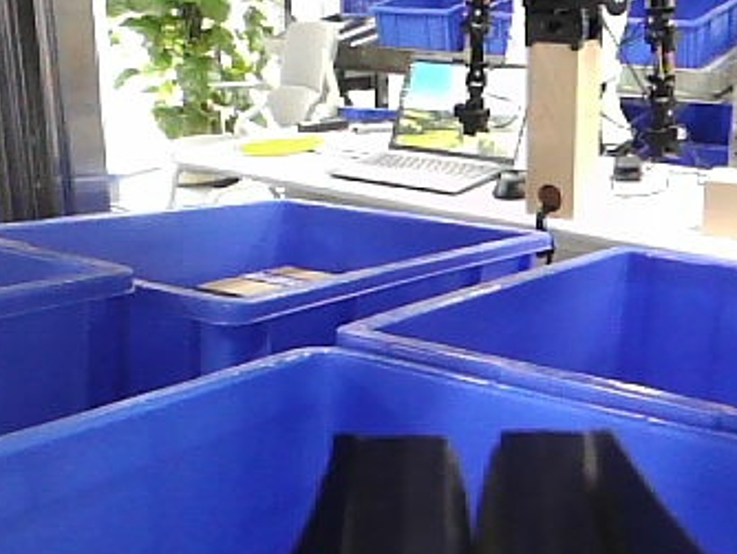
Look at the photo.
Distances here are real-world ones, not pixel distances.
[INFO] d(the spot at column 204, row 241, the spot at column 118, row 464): 60.3 centimeters
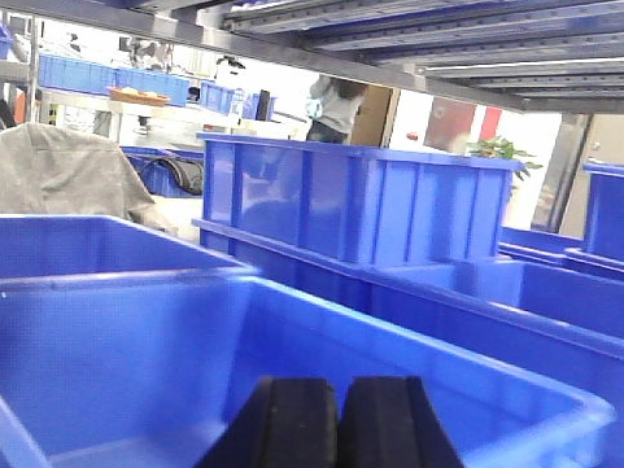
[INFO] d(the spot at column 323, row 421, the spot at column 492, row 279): 87.7 centimeters
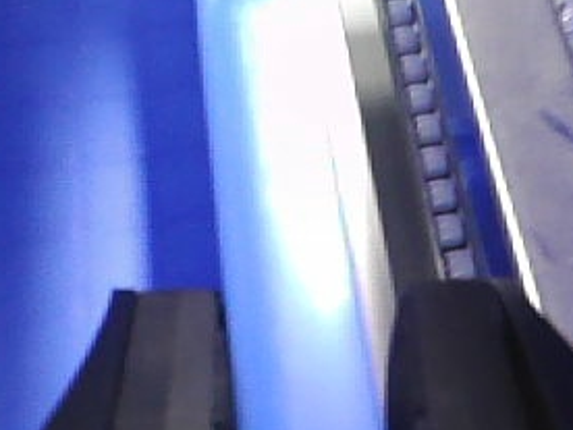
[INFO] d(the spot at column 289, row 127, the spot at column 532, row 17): 22.4 centimeters
